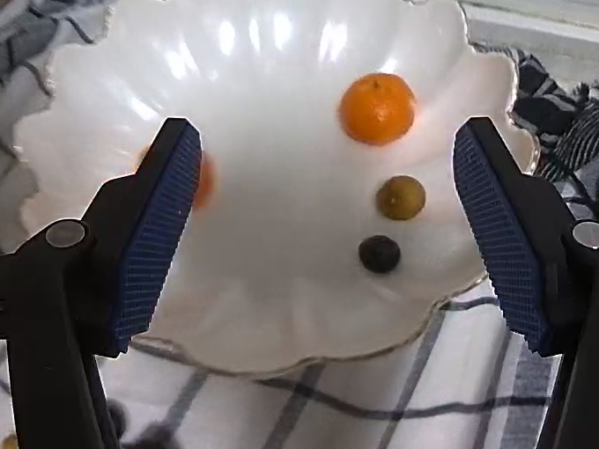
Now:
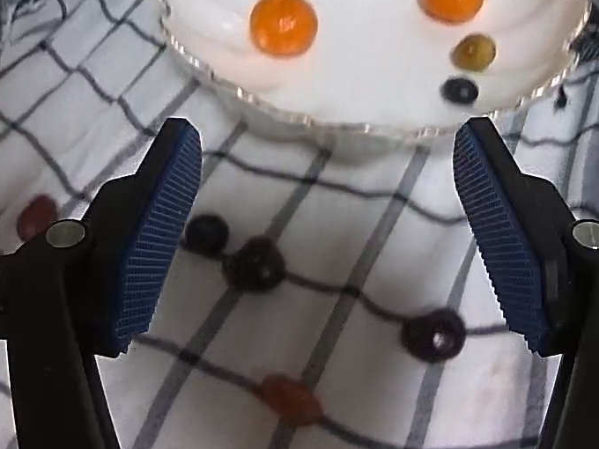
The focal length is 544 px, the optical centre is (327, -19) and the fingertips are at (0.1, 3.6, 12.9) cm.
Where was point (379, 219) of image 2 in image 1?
[279, 416]
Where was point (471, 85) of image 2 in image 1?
[392, 246]
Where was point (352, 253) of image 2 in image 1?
out of view
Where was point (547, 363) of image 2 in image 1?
out of view
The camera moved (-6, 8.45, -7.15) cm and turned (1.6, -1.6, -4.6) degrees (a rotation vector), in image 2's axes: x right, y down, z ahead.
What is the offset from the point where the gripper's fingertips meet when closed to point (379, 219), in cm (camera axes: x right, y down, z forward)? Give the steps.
Same point in image 1: (279, 416)
Lens distortion: too large to triangulate
Depth ≈ 26.5 cm
Right of the camera ≈ 2.7 cm
Down from the camera ≈ 12.5 cm
From the fingertips = (right, down, depth) − fingertips = (2.7, 12.5, 26.5) − (0.1, 3.6, 12.9) = (2.6, 8.9, 13.6) cm
Would closing now pinch that exact spot? no
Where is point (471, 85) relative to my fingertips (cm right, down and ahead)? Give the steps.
Same point in image 1: (392, 246)
Lens distortion: too large to triangulate
Depth ≈ 32.5 cm
Right of the camera ≈ 9.0 cm
Down from the camera ≈ 6.5 cm
From the fingertips = (right, down, depth) − fingertips = (9.0, 6.5, 32.5) − (0.1, 3.6, 12.9) = (8.9, 2.9, 19.6) cm
Would closing now pinch that exact spot? no
